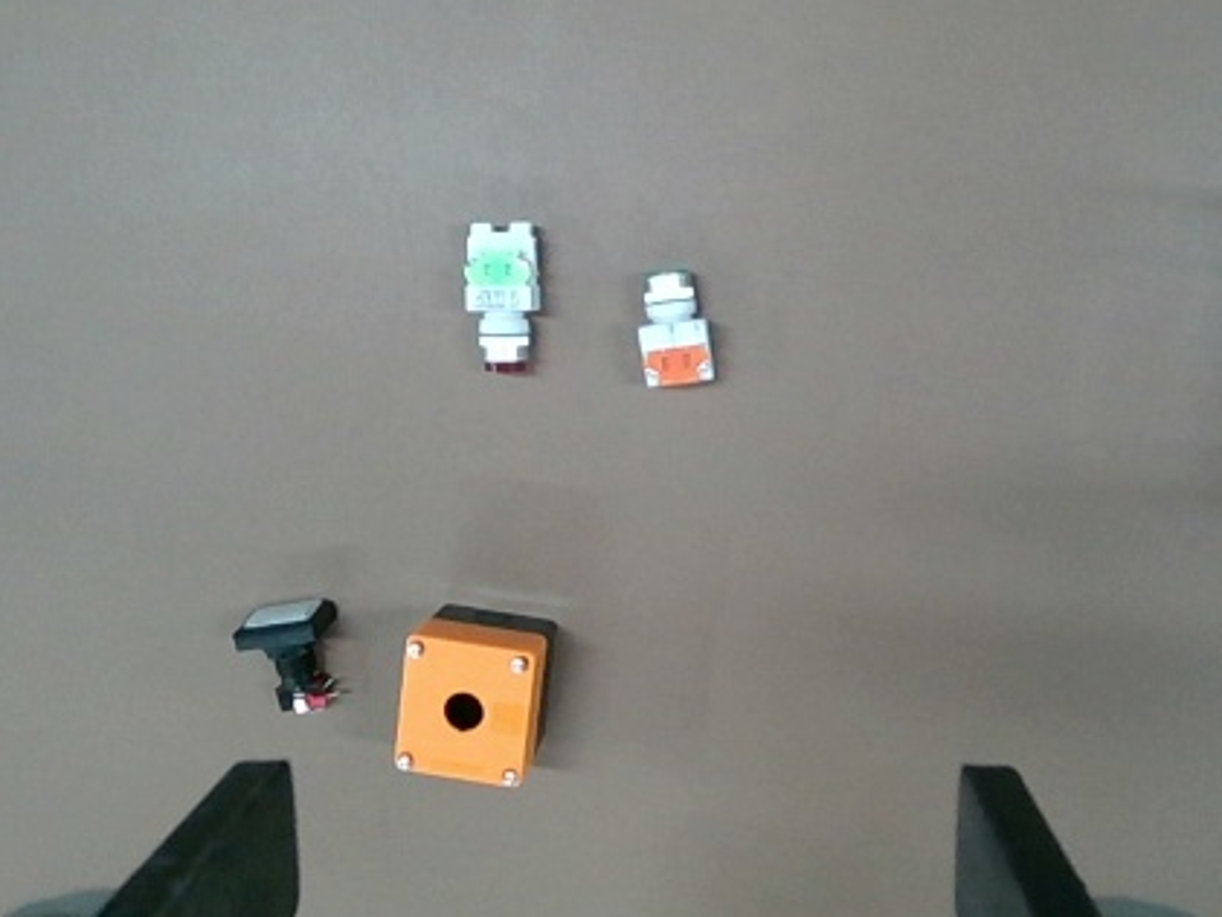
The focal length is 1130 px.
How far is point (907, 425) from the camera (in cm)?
63.9
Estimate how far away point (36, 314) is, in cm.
66.6
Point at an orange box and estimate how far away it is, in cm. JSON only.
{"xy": [471, 697], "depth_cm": 62.1}
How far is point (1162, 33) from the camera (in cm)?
60.9
